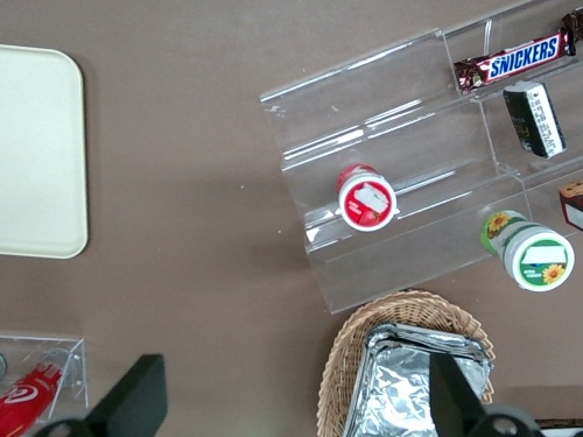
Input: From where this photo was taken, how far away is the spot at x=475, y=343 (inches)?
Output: Looks like 22.2 inches.
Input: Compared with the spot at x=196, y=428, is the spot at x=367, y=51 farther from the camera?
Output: no
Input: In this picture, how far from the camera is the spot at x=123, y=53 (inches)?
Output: Looks like 22.0 inches.
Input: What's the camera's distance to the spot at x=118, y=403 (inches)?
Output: Around 4.7 inches.
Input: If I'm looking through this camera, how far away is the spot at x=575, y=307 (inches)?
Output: The camera is 24.3 inches from the spot at x=575, y=307.
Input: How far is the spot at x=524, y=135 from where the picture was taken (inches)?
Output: Maybe 18.2 inches.
